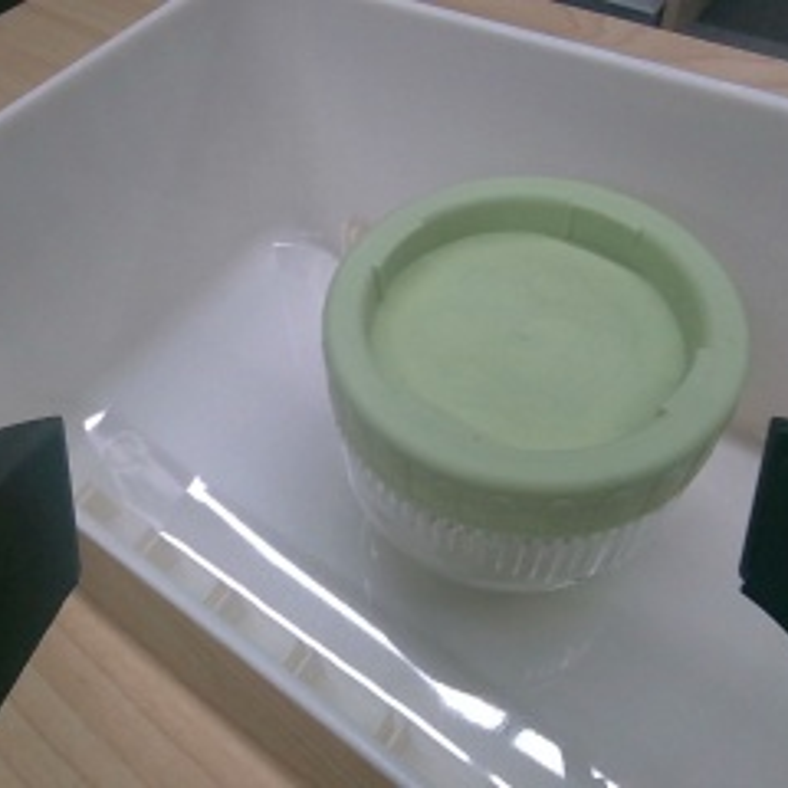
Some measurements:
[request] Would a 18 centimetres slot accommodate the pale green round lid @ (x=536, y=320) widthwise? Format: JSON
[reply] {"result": true}
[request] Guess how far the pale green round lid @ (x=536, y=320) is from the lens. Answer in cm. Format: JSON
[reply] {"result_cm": 14.7}
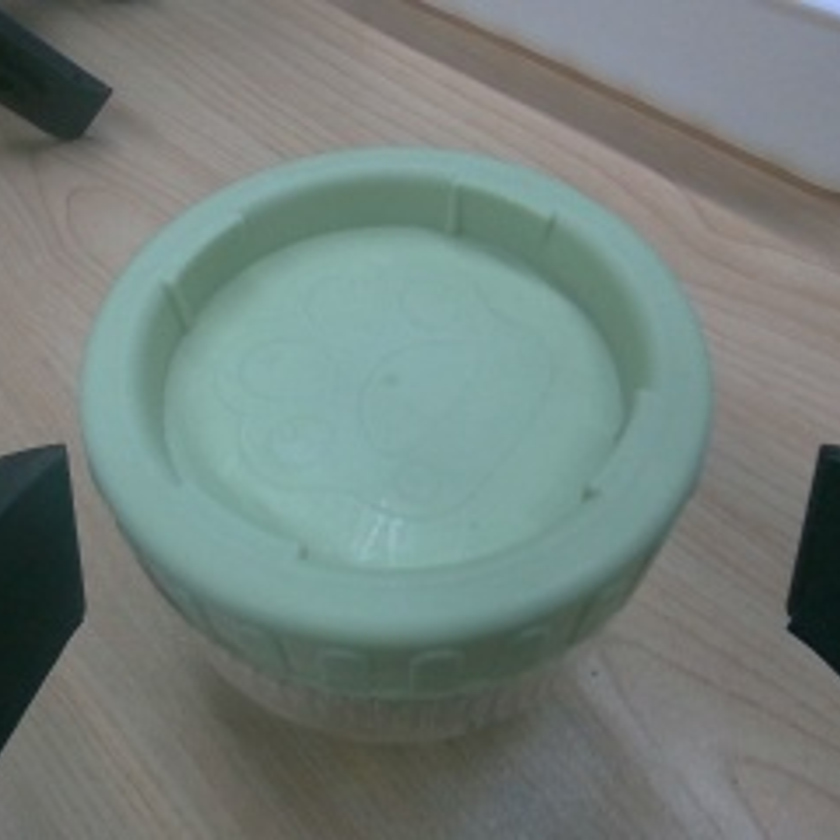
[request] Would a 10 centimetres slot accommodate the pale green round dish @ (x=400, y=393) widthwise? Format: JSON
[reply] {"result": true}
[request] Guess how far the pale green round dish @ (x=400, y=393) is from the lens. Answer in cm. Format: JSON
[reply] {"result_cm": 10.4}
